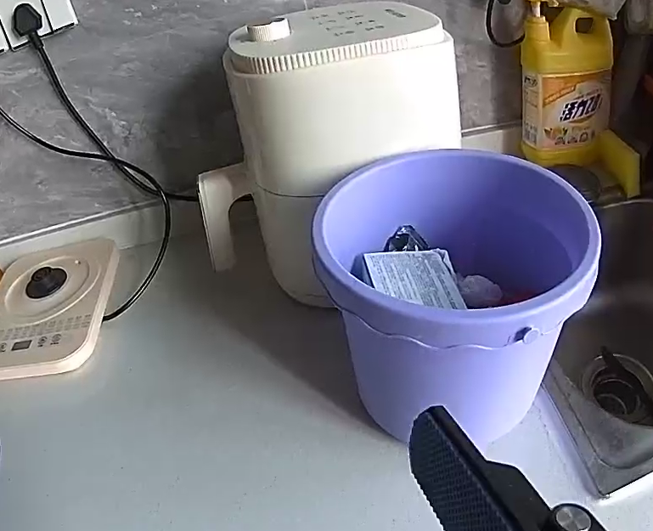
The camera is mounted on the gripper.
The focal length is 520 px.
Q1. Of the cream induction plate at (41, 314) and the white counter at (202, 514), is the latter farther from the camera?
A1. no

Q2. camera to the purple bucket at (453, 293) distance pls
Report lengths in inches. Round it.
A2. Somewhere near 15 in.

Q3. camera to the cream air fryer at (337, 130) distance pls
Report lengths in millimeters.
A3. It's 403 mm away.

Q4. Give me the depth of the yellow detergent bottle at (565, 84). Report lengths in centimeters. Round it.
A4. The yellow detergent bottle at (565, 84) sits about 59 cm away.

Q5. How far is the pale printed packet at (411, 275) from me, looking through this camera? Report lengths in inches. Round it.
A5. The camera is 15 in from the pale printed packet at (411, 275).

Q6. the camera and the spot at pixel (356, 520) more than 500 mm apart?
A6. no

